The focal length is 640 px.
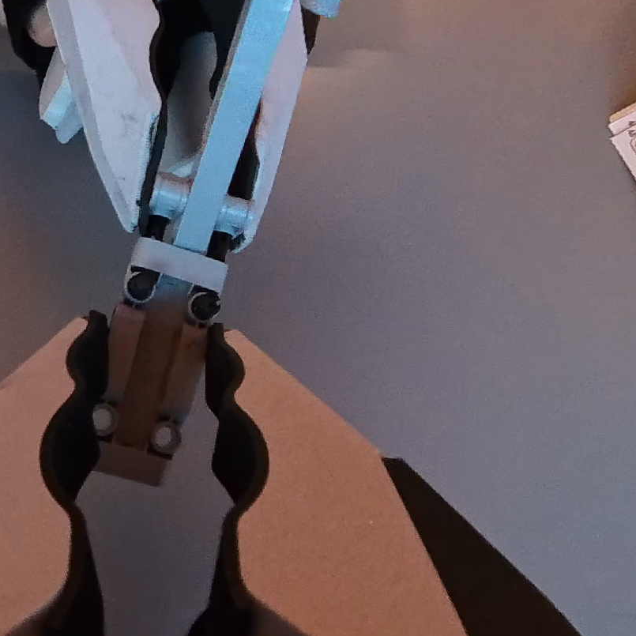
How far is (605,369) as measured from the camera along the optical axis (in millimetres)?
283

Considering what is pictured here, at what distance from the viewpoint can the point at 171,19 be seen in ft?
0.699

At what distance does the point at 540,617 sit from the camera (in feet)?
0.248

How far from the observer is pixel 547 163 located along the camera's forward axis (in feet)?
1.125

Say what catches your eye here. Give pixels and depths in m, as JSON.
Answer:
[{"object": "beam", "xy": [242, 109], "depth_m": 0.135}, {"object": "small brown-grey plastic block", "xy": [147, 397], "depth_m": 0.138}]

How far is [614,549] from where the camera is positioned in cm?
23.8

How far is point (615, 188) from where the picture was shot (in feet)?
1.140

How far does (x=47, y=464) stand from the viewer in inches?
3.29
